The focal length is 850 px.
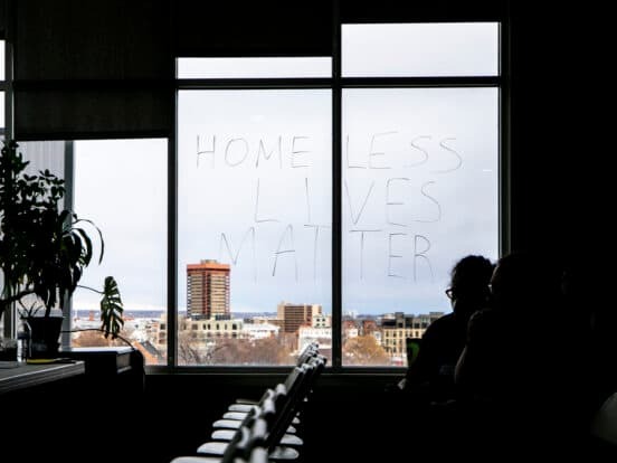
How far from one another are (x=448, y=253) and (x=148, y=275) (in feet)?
7.11

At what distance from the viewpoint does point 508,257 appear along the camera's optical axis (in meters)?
3.51

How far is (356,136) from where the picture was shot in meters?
6.19

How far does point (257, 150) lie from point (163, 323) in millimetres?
1428

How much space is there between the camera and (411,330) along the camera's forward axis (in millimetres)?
6151

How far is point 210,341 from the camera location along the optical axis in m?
6.13

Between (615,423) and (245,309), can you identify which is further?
(245,309)

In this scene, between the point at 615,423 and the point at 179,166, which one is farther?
the point at 179,166

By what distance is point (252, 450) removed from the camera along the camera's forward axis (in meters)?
1.29

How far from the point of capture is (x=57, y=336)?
14.3 ft

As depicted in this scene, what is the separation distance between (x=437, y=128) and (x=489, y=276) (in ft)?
5.25

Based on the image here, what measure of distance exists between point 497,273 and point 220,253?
3.04m

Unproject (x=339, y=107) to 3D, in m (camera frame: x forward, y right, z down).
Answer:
(6.18, 0.22, -0.88)

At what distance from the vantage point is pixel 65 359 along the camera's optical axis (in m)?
4.18

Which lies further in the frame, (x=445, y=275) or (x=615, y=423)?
(x=445, y=275)

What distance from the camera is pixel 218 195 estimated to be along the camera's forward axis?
6.16 m

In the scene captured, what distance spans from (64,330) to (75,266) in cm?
66

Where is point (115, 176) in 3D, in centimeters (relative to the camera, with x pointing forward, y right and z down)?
(615, -140, -40)

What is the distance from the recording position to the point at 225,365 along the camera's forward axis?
6106 millimetres

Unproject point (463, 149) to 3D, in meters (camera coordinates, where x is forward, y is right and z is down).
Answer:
(6.21, 1.10, -0.58)

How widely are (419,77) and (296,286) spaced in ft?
5.66
